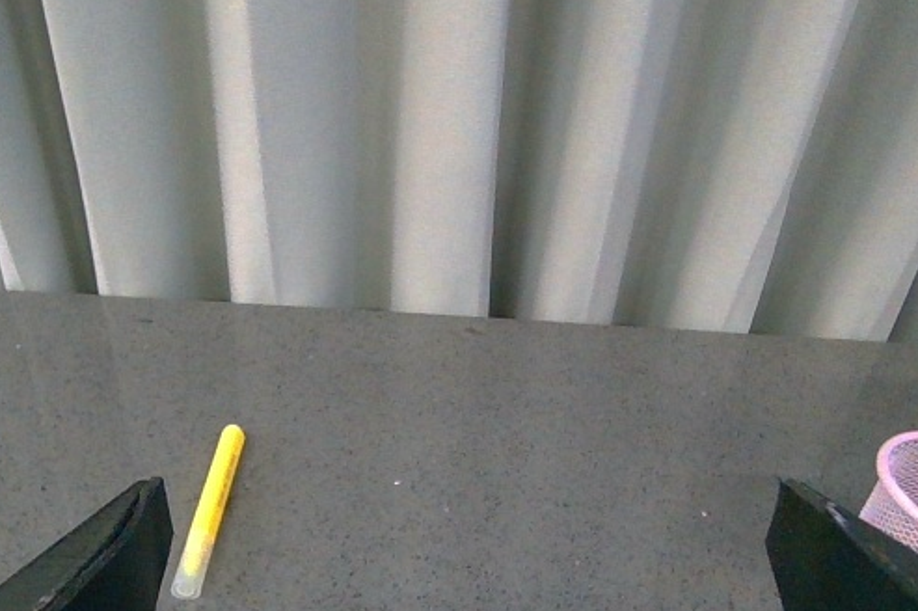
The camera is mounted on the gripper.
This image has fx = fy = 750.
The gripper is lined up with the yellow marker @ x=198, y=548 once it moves 11.7 cm left and 22.9 cm down.
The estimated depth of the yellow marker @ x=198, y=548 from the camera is 41.0 cm.
